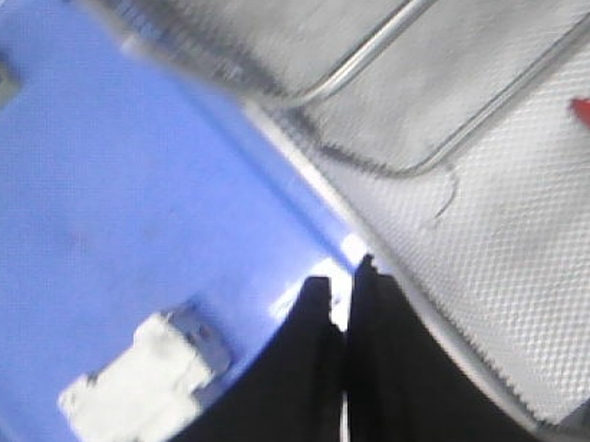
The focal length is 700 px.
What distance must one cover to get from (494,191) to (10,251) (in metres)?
0.274

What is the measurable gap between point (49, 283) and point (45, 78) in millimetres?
117

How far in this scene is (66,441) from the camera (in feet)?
1.362

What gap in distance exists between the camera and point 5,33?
1.376 ft

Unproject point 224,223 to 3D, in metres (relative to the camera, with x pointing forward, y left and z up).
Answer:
(0.386, 0.038, -0.001)

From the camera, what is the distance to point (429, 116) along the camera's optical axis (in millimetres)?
356

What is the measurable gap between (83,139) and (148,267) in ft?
0.268

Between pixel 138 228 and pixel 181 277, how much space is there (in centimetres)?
3.7

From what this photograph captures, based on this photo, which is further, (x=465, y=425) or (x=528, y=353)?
(x=528, y=353)

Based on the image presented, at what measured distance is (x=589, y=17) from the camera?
33.1 centimetres

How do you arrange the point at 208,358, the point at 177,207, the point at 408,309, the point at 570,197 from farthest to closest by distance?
the point at 177,207
the point at 208,358
the point at 570,197
the point at 408,309

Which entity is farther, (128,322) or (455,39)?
(128,322)

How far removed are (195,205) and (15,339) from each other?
132mm

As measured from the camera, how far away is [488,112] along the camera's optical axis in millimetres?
347

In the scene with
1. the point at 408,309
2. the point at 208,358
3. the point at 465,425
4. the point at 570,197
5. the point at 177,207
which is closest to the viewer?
the point at 465,425

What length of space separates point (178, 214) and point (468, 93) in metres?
0.169

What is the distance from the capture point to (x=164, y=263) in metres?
0.396

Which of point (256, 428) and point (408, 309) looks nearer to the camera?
point (256, 428)

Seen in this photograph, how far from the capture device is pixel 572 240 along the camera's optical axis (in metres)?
0.338

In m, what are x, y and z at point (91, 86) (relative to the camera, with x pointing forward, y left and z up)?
(0.406, 0.115, 0.076)

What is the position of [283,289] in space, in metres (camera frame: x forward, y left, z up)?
(0.379, 0.006, -0.036)

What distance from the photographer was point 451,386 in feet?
0.274

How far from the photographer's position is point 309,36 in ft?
1.220
